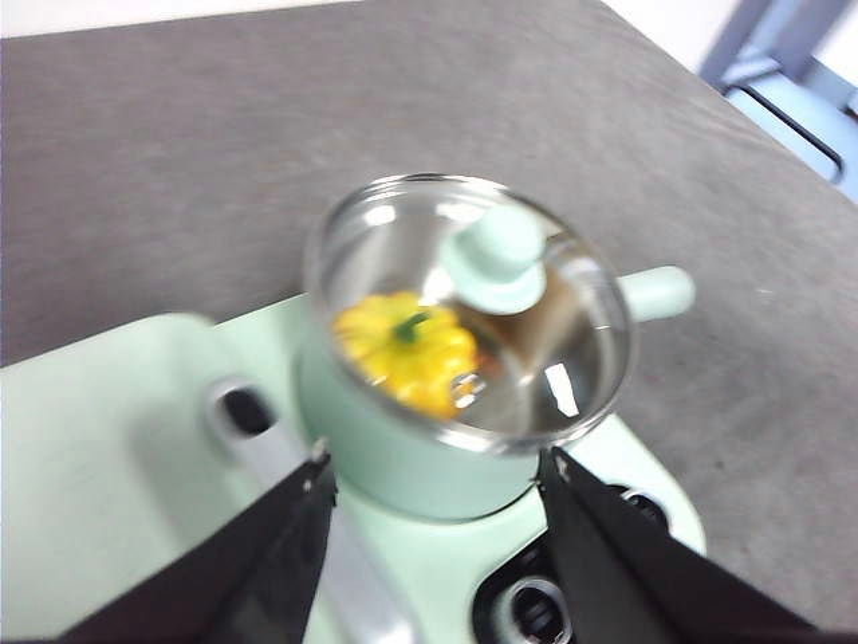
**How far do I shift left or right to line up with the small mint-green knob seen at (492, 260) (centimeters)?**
2.2 centimeters to the right

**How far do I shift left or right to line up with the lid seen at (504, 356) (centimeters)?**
4.0 centimeters to the right

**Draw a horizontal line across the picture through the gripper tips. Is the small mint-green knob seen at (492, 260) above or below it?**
above

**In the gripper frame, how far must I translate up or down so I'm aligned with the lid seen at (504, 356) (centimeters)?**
7.8 centimeters down

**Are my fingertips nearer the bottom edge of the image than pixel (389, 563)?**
no

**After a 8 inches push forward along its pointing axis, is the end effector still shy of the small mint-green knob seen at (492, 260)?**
no

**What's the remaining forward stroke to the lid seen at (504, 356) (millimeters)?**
227 millimeters

